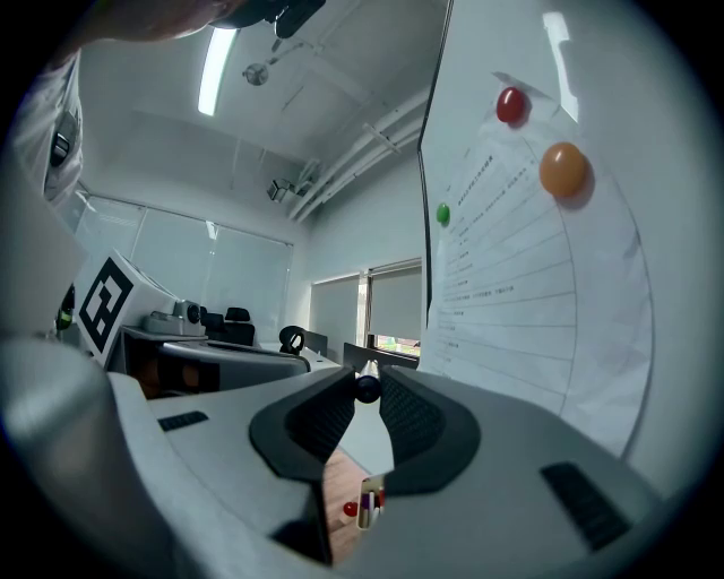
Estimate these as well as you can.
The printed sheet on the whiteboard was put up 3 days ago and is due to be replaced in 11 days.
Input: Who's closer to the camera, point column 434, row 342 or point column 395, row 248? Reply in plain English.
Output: Going with point column 434, row 342.
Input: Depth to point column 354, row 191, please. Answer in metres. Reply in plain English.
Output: It's about 2.05m away.
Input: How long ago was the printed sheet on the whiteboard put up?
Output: The printed sheet was put up 3 days ago.
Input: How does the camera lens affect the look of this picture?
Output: It gives a wide, curved fisheye view with dark corners.
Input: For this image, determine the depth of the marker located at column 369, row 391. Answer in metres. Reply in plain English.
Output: I'd estimate 0.10m.
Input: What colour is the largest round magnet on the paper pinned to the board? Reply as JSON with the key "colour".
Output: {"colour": "orange"}
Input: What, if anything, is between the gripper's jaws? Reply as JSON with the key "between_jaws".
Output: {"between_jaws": "a small object with a dark, round end"}
